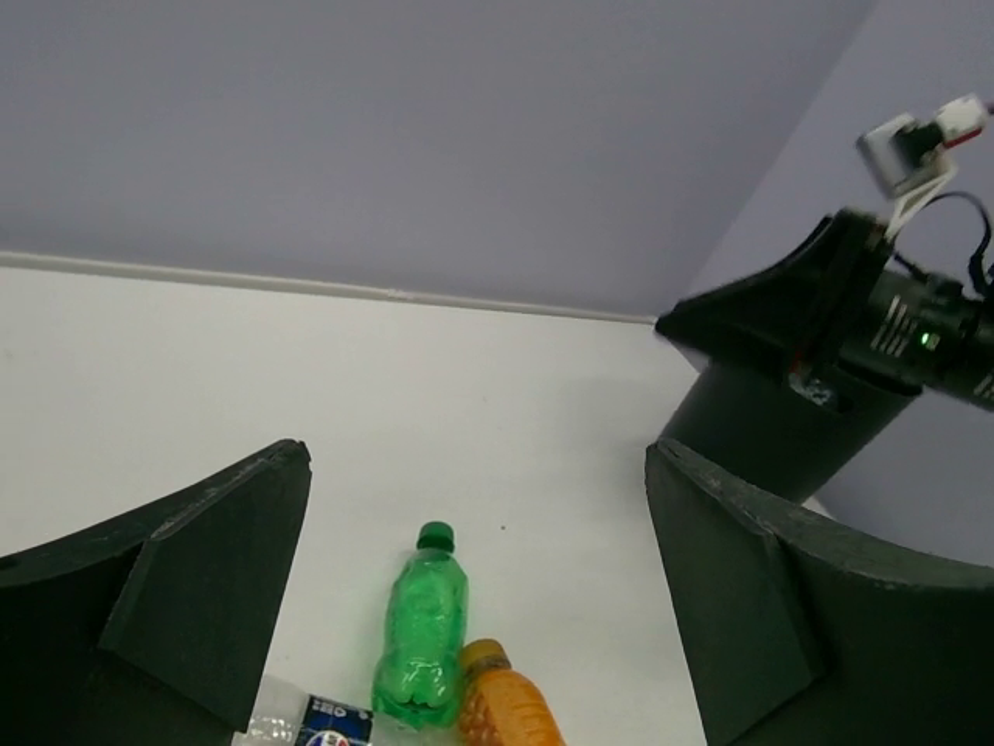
Looking down the gripper's axis, how far ahead of the tips is the green bottle seen at 420,630? Use a full sentence. Measured along the approach axis, the fingertips are short of the green bottle seen at 420,630 by 5.2 cm.
How far is the green bottle seen at 420,630 laterally from where the fingertips are? Use a full sentence. Compared with the fingertips, the green bottle seen at 420,630 sits off to the side by 5.2 cm to the left.
